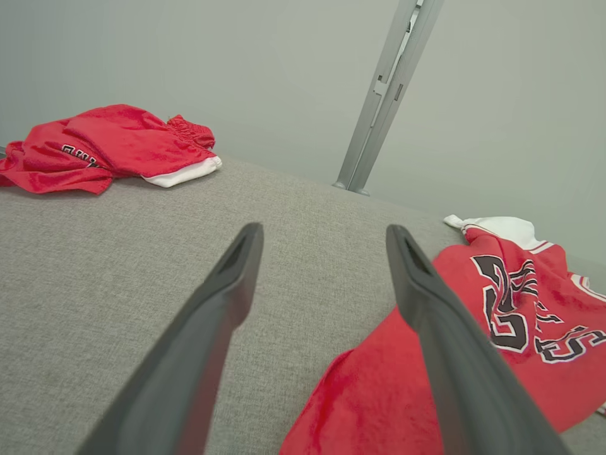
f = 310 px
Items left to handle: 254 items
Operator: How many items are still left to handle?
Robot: There are 254 items left to handle.
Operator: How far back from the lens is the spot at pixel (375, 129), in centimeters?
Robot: About 70 centimeters
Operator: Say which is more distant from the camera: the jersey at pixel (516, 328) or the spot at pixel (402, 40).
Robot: The spot at pixel (402, 40)
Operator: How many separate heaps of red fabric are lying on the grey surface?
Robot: There are two heaps of red fabric.
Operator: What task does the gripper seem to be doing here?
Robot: Handling or folding clothes
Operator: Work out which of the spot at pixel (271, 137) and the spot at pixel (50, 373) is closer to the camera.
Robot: The spot at pixel (50, 373)
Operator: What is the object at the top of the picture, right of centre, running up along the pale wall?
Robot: It is a grey metal post or rail with slots in it.
